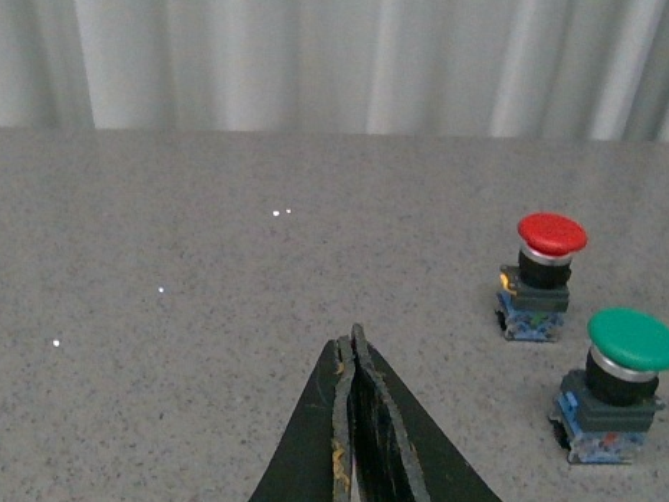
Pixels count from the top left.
Prompt: How far off is the green button at (629, 337) from whoever took this picture? [mm]
Response: Roughly 248 millimeters.

Prompt: how wide is the red button at (553, 235), more than 60 millimeters? Reply YES or NO.
Response: NO.

Prompt: how far the green button at (629, 337) from the red button at (553, 235)
[mm]
Response: Roughly 88 millimeters.

